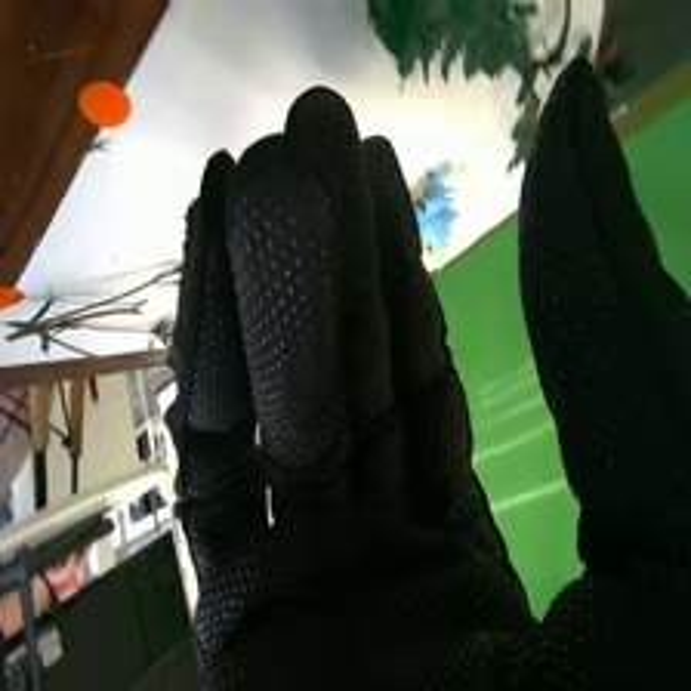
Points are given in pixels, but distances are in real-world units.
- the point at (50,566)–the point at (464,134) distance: 880 mm.
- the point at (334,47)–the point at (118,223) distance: 101 mm.
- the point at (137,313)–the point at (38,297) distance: 51 mm.
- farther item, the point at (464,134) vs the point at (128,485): The point at (128,485).
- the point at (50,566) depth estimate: 691 mm.
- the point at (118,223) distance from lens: 148 mm.
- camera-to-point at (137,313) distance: 212 mm.
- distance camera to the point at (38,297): 165 mm.
